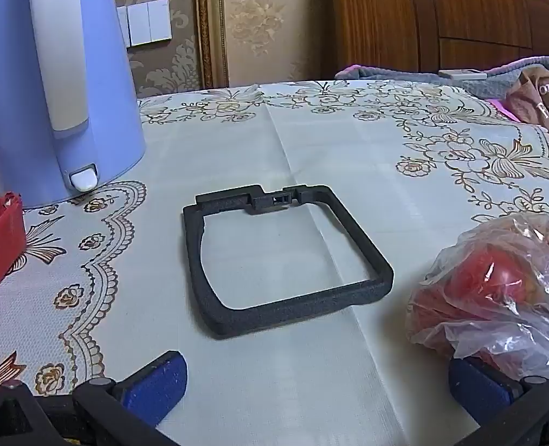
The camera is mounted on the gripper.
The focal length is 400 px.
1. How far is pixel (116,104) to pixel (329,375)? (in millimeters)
263 mm
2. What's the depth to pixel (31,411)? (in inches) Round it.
3 in
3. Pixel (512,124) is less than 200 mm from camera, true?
no
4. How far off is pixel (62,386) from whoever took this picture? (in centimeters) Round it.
15 cm
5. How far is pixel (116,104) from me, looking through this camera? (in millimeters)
300 mm
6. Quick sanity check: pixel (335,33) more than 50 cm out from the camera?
yes
